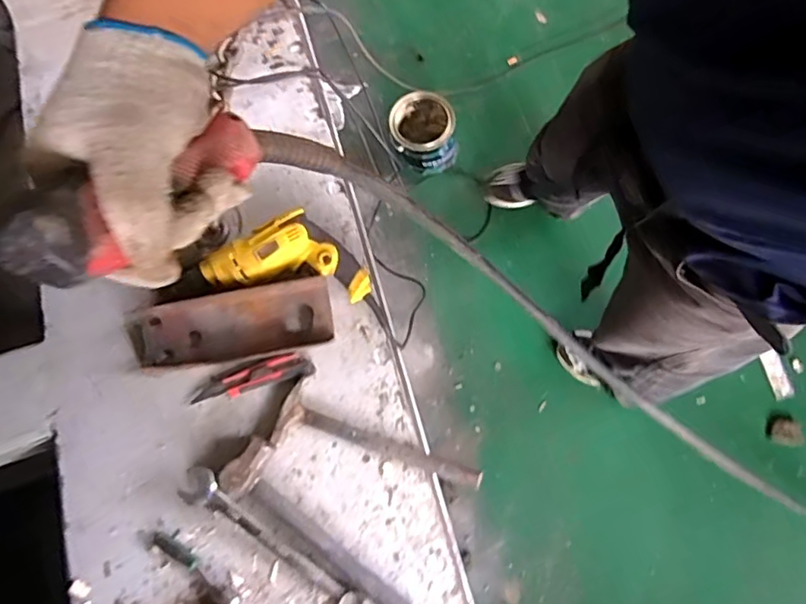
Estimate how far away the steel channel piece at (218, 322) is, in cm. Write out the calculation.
Opposite edges: (131, 343), (331, 308)
Actual size across the line of sight ≈ 30.2 cm
Apparent size = √((331 − 131)² + (343 − 308)²) = 203 px
Focal length ≈ 570 px
Distance from the camera = focal length × actual size / apparent size = 570 × 30.2 / 203 = 84.8 cm
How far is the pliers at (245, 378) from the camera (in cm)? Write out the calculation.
Opposite edges: (190, 399), (312, 363)
Actual size across the line of sight ≈ 18.6 cm
Apparent size = √((312 − 190)² + (399 − 363)²) = 127 px
Distance from the camera = focal length × actual size / apparent size = 570 × 18.6 / 127 = 83.5 cm
